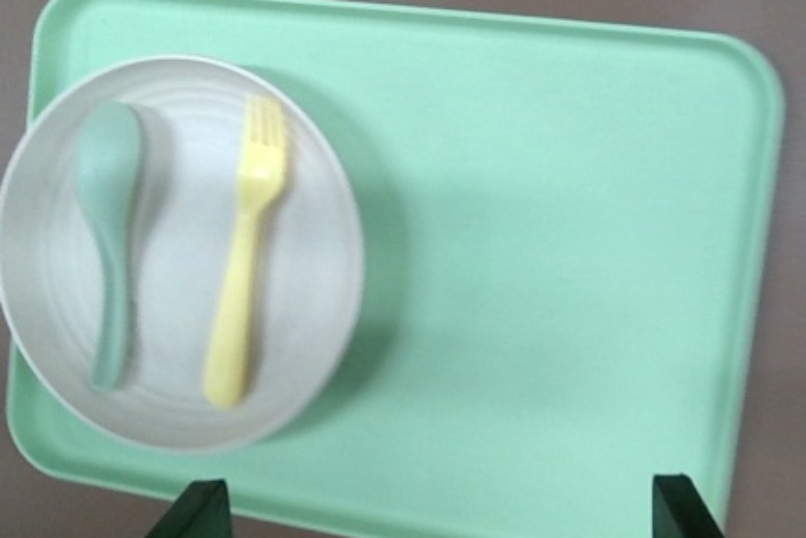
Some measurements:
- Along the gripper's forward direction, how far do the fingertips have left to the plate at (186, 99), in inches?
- 8.5 inches.
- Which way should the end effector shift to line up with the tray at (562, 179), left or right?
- Looks like right.
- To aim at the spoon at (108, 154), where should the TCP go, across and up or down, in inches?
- Move 7.0 inches left and 2.9 inches up.
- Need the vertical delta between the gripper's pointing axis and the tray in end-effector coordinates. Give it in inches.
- Moving 2.4 inches up aligns it.
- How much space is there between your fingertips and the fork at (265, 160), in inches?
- That's about 9.3 inches.
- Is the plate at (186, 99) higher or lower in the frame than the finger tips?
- The plate at (186, 99) is higher in the frame.
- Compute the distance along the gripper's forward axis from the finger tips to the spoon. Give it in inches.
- About 7.9 inches along the axis.
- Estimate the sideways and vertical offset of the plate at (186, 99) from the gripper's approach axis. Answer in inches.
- It's 5.6 inches left and 4.0 inches up in the gripper's frame.
